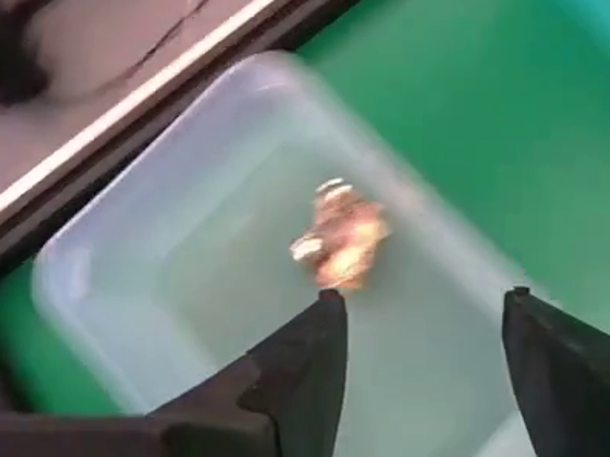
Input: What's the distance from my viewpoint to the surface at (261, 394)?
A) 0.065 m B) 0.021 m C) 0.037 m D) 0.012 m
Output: A
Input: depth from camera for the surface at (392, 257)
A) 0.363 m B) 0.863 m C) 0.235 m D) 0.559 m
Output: C
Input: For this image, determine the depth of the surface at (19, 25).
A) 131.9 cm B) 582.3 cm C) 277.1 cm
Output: A
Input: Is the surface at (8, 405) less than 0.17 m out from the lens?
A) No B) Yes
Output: A
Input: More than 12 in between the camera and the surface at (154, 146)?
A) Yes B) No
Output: B
